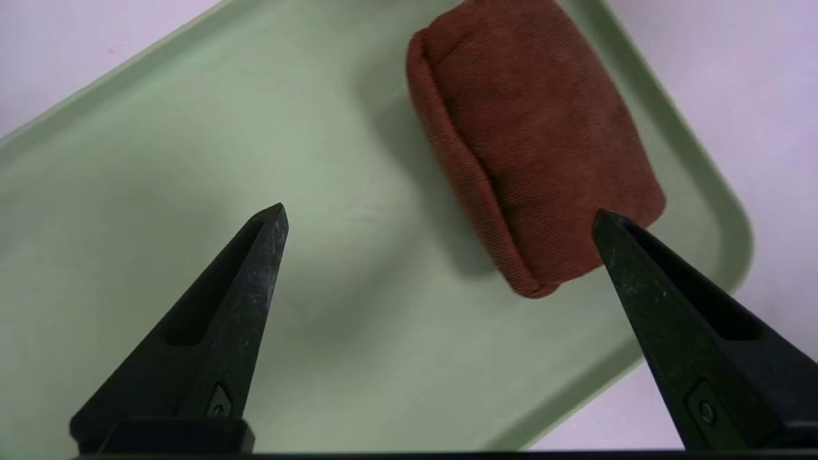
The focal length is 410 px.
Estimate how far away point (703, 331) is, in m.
0.075
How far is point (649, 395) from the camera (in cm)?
22.2
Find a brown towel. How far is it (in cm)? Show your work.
Position in the image: (524, 115)
Edge pixels: (448, 179), (616, 89)
Apparent size = √((616 - 448)² + (179 - 89)²) = 191 px
Physical size ≈ 7.7 cm
Distance from the camera = focal length × physical size / apparent size = 410 × 7.7 / 191 = 16.5 cm
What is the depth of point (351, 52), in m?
0.216
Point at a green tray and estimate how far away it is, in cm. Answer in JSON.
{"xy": [251, 117], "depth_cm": 21.1}
